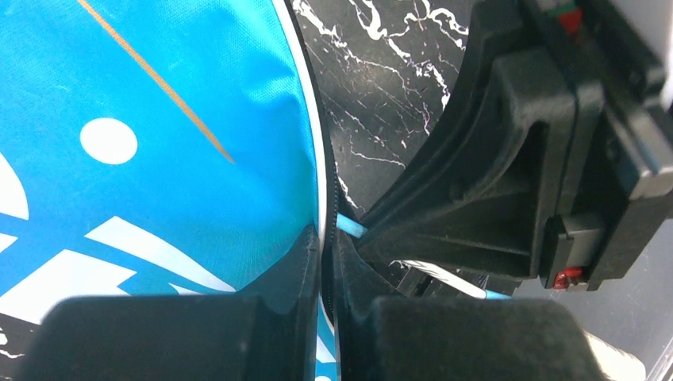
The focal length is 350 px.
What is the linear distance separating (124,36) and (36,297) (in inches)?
7.99

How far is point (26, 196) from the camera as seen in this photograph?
0.220m

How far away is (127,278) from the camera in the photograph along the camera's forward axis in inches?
9.83

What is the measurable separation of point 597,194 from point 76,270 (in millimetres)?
302

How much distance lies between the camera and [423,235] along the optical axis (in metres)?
0.152

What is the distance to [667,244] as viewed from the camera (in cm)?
52.1

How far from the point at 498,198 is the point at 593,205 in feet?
0.099

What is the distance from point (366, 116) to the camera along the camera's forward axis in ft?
1.049

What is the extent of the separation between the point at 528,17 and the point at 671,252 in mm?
659

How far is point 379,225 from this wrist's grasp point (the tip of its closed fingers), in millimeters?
27

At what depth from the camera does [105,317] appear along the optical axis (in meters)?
0.033

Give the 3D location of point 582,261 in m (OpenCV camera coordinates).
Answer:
(0.089, 0.024, 0.119)

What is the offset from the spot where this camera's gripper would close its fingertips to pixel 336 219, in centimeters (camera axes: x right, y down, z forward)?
(0.4, -0.8, -2.3)

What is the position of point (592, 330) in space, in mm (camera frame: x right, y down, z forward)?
(386, 201, 500)

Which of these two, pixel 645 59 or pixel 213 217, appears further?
pixel 213 217

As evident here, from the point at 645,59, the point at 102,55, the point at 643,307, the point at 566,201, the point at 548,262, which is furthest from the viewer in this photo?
the point at 643,307

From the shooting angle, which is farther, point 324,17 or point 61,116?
point 324,17

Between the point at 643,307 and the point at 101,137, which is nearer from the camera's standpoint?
the point at 101,137

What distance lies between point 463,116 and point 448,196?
2.8 cm

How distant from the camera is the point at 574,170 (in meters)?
0.093

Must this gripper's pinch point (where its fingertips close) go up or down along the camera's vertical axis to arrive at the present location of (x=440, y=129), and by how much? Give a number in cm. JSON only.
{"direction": "up", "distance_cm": 4.3}

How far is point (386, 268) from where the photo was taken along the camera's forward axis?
35.9 cm

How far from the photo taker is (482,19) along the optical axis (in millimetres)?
100

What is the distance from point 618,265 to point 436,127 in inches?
3.07

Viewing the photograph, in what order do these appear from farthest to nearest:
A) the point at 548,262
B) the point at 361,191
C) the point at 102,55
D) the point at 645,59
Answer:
the point at 361,191, the point at 102,55, the point at 548,262, the point at 645,59

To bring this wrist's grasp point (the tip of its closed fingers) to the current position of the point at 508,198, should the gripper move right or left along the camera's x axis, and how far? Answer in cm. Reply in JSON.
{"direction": "right", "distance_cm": 6.8}

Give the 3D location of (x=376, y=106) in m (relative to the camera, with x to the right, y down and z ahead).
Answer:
(0.044, -0.082, 0.321)
